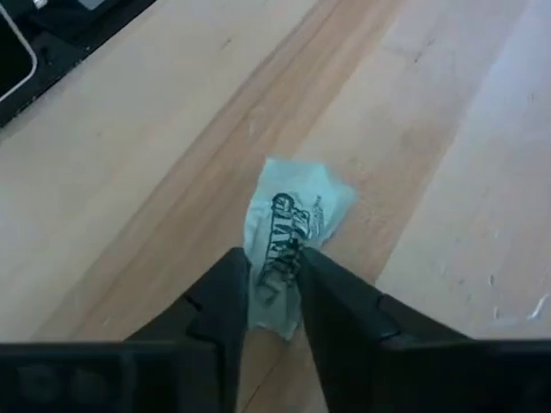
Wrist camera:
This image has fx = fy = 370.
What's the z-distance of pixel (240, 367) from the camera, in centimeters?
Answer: 9.7 centimeters.
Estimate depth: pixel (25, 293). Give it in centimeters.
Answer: 10.3 centimeters.
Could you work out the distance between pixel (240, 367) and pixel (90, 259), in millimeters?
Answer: 54 millimeters.
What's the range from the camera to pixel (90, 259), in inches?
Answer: 4.2 inches.
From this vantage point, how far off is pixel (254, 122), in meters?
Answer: 0.133 meters.
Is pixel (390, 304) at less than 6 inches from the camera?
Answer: Yes.
